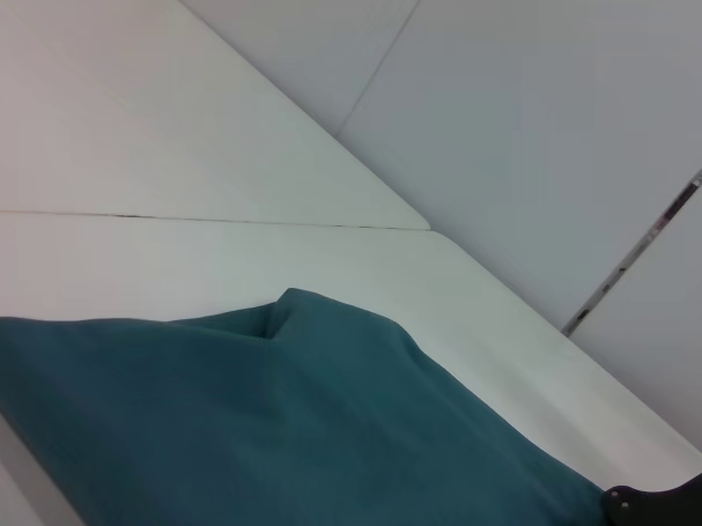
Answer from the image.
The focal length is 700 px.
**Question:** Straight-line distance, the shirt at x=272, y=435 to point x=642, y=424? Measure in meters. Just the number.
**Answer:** 0.463

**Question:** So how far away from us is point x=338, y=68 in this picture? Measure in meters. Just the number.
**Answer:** 0.922

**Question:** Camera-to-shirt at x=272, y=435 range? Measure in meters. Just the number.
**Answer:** 0.326

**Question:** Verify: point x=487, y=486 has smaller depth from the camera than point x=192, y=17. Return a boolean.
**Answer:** True

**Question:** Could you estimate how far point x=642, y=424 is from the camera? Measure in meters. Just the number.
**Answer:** 0.665

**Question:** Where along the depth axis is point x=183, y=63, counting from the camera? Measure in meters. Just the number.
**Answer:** 0.798

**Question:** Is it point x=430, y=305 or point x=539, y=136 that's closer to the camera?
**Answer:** point x=430, y=305

